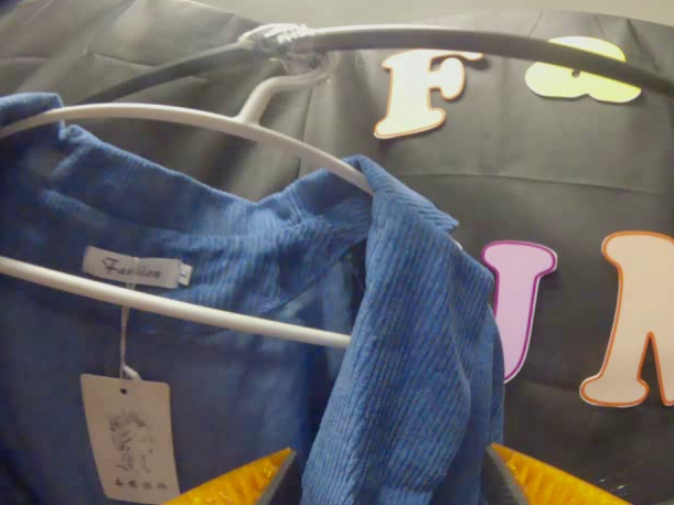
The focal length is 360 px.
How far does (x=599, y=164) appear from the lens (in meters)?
0.46

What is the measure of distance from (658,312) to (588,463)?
0.936ft

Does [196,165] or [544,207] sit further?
[196,165]

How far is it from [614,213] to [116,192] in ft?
1.98

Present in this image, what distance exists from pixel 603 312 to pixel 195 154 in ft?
2.98

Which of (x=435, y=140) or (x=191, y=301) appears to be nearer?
(x=191, y=301)

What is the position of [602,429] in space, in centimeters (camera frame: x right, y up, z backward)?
(38.9, -28.4, -34.2)

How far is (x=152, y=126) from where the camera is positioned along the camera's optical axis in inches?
28.17

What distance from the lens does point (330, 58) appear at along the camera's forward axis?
0.593ft

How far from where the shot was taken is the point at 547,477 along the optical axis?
0.08 metres

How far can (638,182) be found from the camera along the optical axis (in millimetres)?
409

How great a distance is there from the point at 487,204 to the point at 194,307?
560 millimetres

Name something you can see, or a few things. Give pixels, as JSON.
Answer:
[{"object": "loaded hanger", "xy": [166, 223]}, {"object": "blue ribbed garment", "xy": [386, 388]}]

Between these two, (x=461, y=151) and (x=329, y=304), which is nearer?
(x=329, y=304)

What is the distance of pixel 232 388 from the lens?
15.4cm

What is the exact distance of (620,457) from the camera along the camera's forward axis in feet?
1.00

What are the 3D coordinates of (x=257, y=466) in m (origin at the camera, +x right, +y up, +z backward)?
(-0.034, -0.091, -0.109)

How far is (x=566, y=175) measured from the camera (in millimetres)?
495
